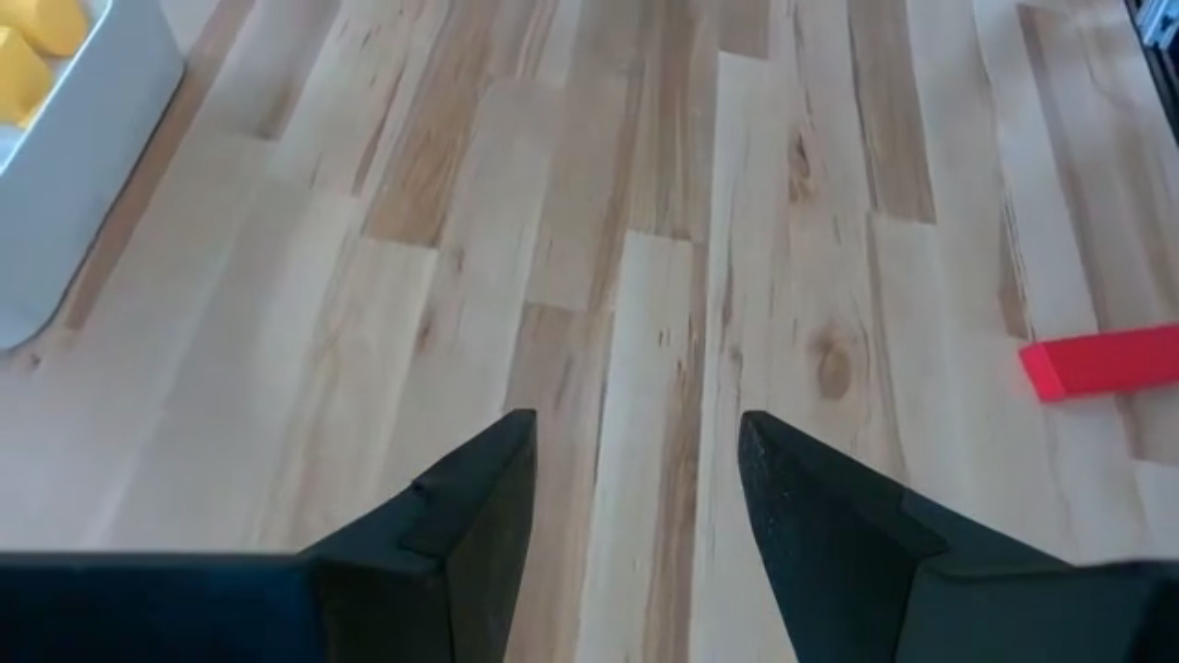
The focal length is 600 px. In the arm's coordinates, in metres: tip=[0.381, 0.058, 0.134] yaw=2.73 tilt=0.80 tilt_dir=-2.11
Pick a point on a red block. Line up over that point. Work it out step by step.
Red block: at (1115, 361)
Where the gripper would land: (572, 540)
Gap right in the picture: about 0.275 m
Gap up in the picture: about 0.087 m
Picture right, in the arm's axes = (cos(yaw), sin(yaw)) = (cos(2.73), sin(2.73)) = (-0.916, 0.400)
Picture up, in the arm's axes = (-sin(yaw), cos(yaw)) = (-0.400, -0.916)
Move = gap right * picture right + gap up * picture up = 0.275 * (-0.916, 0.400) + 0.087 * (-0.400, -0.916) = (-0.287, 0.030) m
Goal = tip + move = (0.381, 0.058) + (-0.287, 0.030) = (0.094, 0.088) m
Length of the move = sqrt((-0.287)^2 + 0.030^2) = 0.289 m
Lined up before the move (within 0.02 m)? 0.289 >= 0.02, so no
